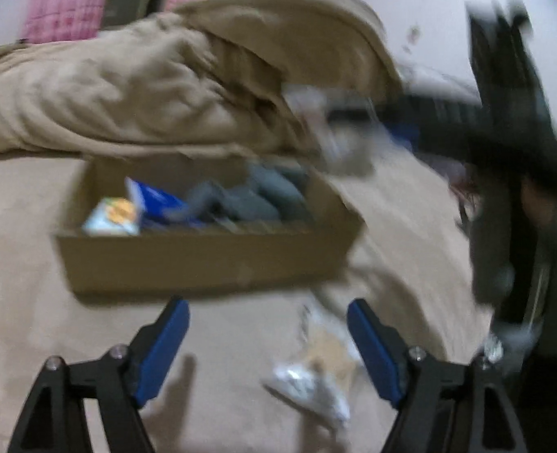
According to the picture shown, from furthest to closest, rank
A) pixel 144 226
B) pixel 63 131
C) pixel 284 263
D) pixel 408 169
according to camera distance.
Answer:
1. pixel 408 169
2. pixel 63 131
3. pixel 284 263
4. pixel 144 226

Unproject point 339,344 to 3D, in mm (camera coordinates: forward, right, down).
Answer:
(173, 48, 89)

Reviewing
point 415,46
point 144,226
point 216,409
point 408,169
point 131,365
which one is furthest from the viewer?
point 415,46

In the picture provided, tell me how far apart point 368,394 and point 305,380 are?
0.079 metres

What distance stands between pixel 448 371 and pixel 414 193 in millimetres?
609

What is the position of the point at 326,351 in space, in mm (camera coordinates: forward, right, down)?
(165, 36, 91)

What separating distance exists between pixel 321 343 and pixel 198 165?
0.667 feet

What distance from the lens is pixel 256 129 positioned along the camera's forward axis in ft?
1.420

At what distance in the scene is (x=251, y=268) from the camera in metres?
0.193

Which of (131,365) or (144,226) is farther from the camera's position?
(144,226)

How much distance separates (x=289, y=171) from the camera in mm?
287

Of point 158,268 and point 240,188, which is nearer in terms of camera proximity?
point 158,268

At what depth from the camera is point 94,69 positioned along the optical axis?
0.854 feet

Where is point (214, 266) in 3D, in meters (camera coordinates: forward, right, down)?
(0.175, -0.046, 0.028)

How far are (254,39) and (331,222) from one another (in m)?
0.301

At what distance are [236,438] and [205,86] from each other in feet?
1.449

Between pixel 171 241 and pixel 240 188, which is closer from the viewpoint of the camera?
pixel 171 241

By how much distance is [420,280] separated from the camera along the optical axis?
0.984 feet

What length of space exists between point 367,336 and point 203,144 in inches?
15.24

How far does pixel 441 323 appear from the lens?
0.248 metres

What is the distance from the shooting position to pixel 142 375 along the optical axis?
61mm

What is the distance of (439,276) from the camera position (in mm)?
322

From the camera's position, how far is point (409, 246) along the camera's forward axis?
14.18 inches
